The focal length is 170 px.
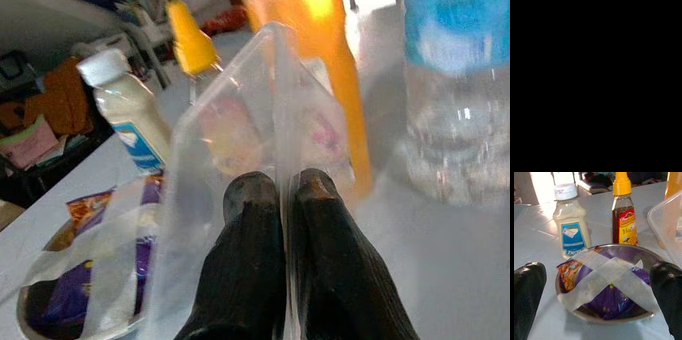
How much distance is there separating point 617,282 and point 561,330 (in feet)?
0.314

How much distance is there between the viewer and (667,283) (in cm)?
8.2

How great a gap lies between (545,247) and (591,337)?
0.913 feet

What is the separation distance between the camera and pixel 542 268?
0.313 ft

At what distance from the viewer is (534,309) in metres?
0.081

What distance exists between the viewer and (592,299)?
218 millimetres

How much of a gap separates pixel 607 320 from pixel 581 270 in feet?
0.294

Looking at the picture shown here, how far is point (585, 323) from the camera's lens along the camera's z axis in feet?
0.716

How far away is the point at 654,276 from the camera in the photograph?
9.6 cm

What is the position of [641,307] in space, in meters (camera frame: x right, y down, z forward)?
(0.052, 0.062, 0.204)

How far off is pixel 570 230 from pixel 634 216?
125 mm

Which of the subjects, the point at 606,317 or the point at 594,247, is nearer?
the point at 606,317

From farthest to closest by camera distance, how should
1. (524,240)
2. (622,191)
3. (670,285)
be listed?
(524,240) > (622,191) > (670,285)

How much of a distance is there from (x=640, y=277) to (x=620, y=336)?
3.16 inches

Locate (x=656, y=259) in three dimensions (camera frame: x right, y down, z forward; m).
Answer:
(0.089, 0.005, 0.267)

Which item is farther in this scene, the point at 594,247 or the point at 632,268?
the point at 594,247

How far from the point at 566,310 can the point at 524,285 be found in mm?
183

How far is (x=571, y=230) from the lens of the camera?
30.9 centimetres

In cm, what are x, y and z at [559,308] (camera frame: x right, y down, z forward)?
(-5.7, 7.7, 24.4)

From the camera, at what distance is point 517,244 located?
457 mm

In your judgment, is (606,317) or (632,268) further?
(632,268)

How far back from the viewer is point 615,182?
30.2 centimetres

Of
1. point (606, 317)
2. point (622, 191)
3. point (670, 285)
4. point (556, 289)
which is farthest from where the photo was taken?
point (622, 191)
